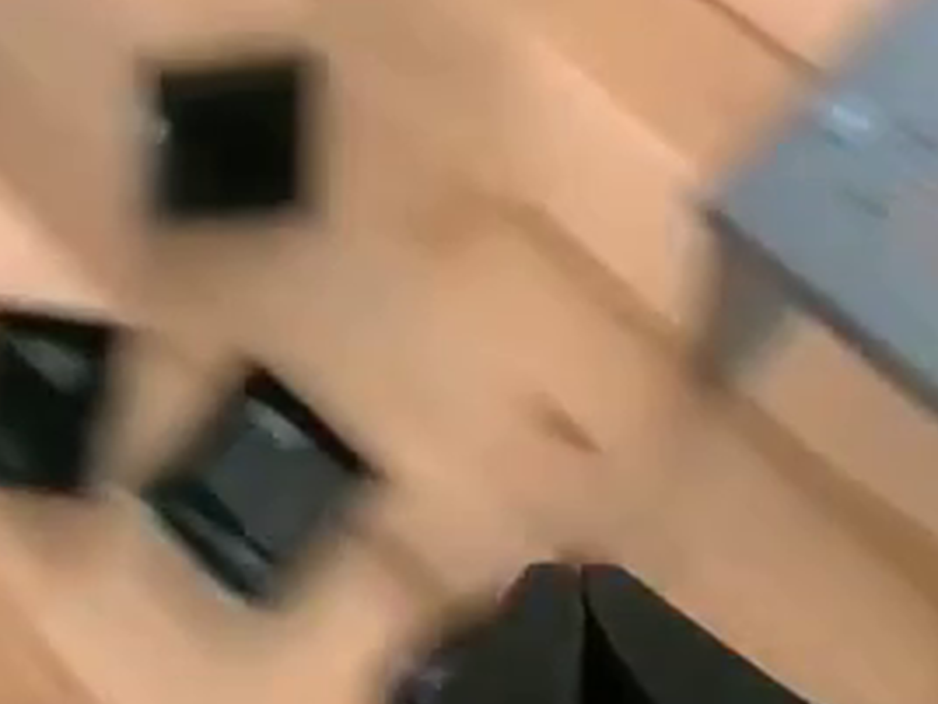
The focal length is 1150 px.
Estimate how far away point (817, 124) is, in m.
0.212
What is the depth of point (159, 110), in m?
0.407
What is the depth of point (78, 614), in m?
0.383
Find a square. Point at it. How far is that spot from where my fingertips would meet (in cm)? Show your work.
Where the fingertips would meet: at (602, 623), depth: about 10.9 cm
Square: at (267, 474), depth: about 37.3 cm
Ahead = object depth - fingertip depth = 37.3 - 10.9 = 26.4 cm
Right of the fingertips: about -8.3 cm
Down from the fingertips: about -0.3 cm
Distance = sqrt(ahead^2 + right^2 + down^2) = sqrt(26.4^2 + (-8.3)^2 + (-0.3)^2) = 27.7 cm
